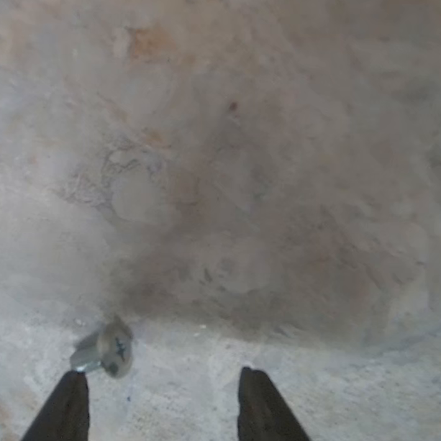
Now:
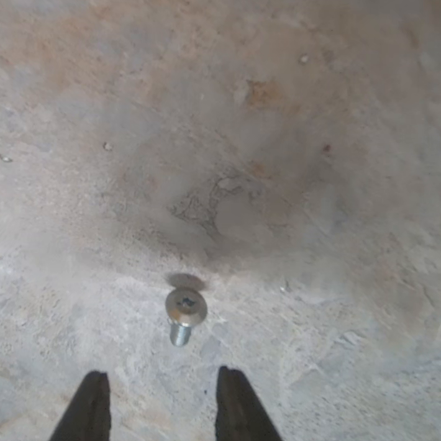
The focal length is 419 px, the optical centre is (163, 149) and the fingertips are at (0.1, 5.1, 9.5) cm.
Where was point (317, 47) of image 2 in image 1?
out of view
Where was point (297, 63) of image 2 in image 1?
[185, 2]
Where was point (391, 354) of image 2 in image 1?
[336, 346]
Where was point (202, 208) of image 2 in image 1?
[95, 188]
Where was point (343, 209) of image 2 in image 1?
[262, 179]
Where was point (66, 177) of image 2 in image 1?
out of view
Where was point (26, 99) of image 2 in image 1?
out of view
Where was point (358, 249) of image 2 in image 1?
[285, 226]
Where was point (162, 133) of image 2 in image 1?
[34, 100]
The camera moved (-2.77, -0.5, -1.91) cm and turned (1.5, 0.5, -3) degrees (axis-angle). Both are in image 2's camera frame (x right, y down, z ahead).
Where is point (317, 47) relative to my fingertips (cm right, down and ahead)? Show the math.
Match in image 1: out of view, so can't triangulate
Depth ≈ 10.0 cm
Right of the camera = (x - centre x) · depth / focal length = (317 - 163) · 10.0 / 419 = 3.7 cm
Down from the camera = (y - centre y) · depth / focal length = (47 - 149) · 10.0 / 419 = -2.4 cm
Offset = (right, down, depth) - fingertips = (3.7, -2.4, 10.0) - (0.1, 5.1, 9.5) = (3.6, -7.5, 0.5) cm
Between the fingers? no
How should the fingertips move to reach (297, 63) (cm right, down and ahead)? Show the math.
Match in image 1: (185, 2)
Lens distortion: small
With the camera's turn undone = (185, 2) rotated by (-1.5, -0.5, 3) degrees = (188, 16)
Shift in x = 188 - 297 = -109 px
Pixels from centre = 188 - 163 = 25 px
Depth = (focal length · move right - pixels from centre · move ahead) / shift = (419 · (-2.77) - 25 · (-1.91)) / (-109) = (-1160.63 - (-47.75)) / (-109) = -1112.88 / (-109) = 10.2 cm
Right of the camera = (x - centre x) · depth / focal length = (297 - 163) · 10.2 / 419 = 3.3 cm
Down from the camera = (y - centre y) · depth / focal length = (63 - 149) · 10.2 / 419 = -2.1 cm
Offset = (right, down, depth) - fingertips = (3.3, -2.1, 10.2) - (0.1, 5.1, 9.5) = (3.2, -7.2, 0.7) cm
Between the fingers? no
